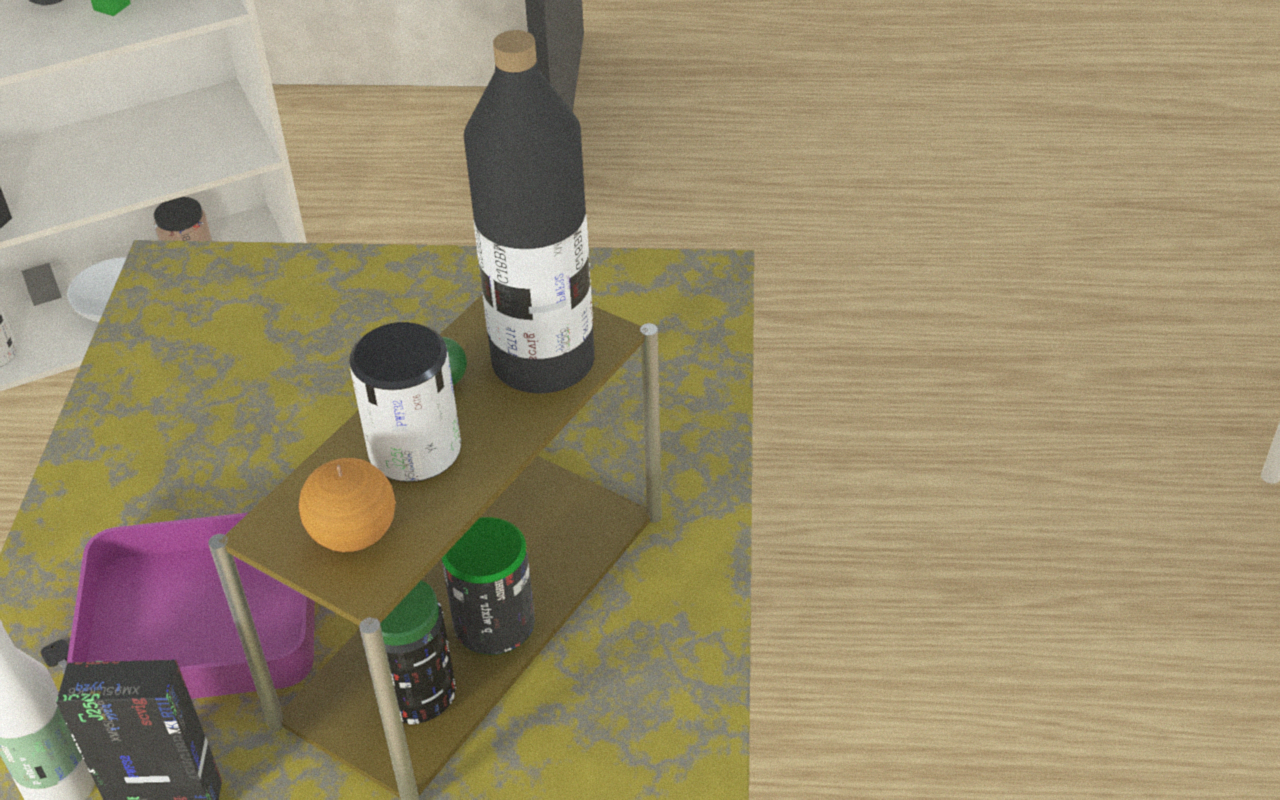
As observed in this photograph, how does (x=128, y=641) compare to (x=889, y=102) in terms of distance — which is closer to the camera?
(x=128, y=641)

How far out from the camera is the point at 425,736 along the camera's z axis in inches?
55.35

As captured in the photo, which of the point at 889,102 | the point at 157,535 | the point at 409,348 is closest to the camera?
the point at 409,348

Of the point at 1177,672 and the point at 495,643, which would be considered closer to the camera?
the point at 495,643

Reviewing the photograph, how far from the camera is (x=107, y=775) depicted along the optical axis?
1.314 m

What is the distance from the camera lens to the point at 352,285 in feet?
6.035

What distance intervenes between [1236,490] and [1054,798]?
2.072 feet

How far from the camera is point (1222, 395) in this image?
2586mm

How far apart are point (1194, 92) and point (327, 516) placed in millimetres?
2454

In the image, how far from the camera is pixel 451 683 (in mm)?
1413

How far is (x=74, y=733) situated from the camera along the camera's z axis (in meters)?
1.272

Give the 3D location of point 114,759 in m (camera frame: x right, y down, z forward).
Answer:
(-0.416, 0.285, 1.298)

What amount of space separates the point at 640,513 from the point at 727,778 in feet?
0.978

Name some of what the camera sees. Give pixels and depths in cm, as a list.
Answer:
- box (138, 730): 127.0 cm
- bottle (530, 224): 123.3 cm

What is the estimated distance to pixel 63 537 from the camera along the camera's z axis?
5.206ft

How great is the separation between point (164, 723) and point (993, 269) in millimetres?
1891

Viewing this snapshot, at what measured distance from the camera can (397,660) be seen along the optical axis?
134.3cm

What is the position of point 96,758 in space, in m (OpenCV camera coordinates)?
(-0.430, 0.284, 1.297)
